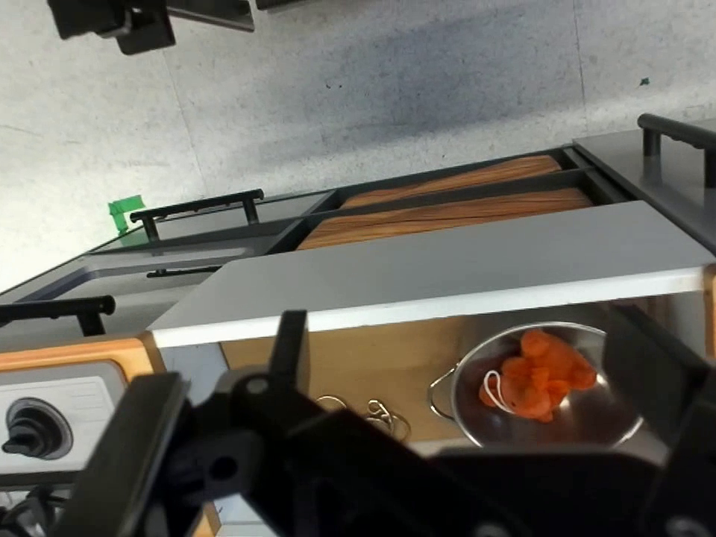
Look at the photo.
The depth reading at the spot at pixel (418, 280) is 351 mm.
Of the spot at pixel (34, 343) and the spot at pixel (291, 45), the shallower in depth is the spot at pixel (34, 343).
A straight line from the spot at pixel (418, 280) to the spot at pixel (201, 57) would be 674 mm long.
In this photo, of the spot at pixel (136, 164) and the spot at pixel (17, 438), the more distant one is the spot at pixel (136, 164).
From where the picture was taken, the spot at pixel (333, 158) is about 869 mm away.
